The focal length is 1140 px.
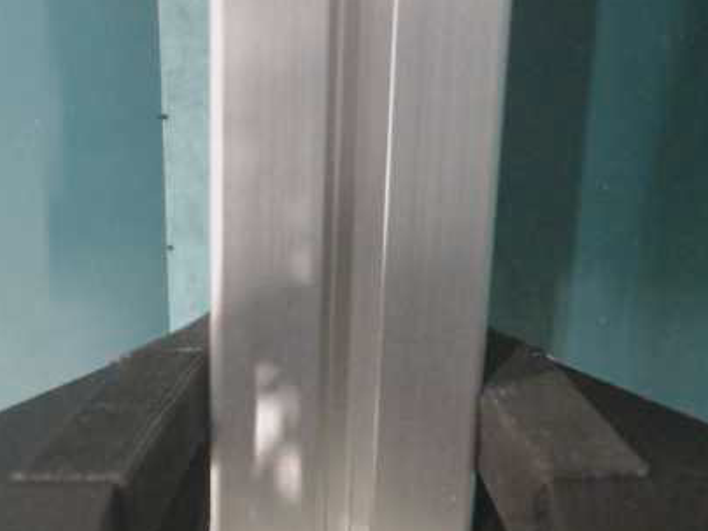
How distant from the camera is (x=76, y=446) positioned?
0.307 ft

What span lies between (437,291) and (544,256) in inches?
2.70

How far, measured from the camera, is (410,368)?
4.51 inches

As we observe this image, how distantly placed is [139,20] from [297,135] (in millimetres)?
65

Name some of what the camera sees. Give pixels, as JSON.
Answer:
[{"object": "bar", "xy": [356, 258]}]

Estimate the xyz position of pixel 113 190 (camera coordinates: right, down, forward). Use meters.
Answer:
(-0.037, -0.011, 0.173)

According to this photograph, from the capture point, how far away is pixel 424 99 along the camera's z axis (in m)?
0.110

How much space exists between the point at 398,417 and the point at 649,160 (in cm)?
7.8

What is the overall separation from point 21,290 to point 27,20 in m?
0.042

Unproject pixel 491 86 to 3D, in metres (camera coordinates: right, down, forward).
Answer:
(0.013, -0.017, 0.110)

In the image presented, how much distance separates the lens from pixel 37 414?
0.333ft

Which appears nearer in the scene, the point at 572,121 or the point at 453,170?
the point at 453,170

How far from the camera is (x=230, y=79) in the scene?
0.108 metres

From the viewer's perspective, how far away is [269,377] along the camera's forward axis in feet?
0.376

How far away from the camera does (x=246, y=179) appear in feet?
0.361

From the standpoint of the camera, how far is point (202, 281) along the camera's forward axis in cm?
17.6

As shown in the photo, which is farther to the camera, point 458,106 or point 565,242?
point 565,242

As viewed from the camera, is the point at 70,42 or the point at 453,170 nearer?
the point at 453,170
